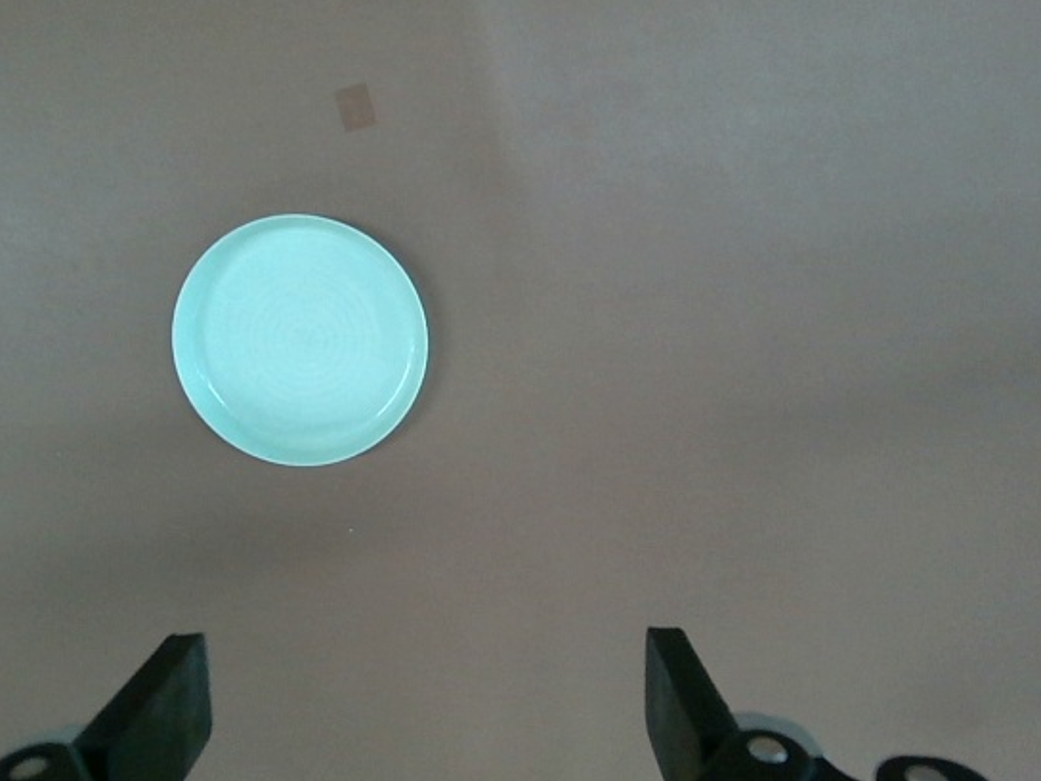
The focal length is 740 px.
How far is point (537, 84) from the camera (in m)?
0.530
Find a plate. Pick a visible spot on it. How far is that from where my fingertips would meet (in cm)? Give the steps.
Where the fingertips would meet: pixel (431, 645), depth ≈ 16.4 cm
Plate: pixel (300, 337), depth ≈ 55.3 cm
Forward = object depth - fingertip depth = 55.3 - 16.4 = 38.9 cm
Right of the fingertips ≈ -12.2 cm
Down from the fingertips ≈ -8.3 cm
Straight-line distance = √(forward² + right² + down²) = √(38.9² + (-12.2)² + (-8.3)²) = 41.6 cm
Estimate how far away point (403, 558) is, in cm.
58.7
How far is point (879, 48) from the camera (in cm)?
53.2
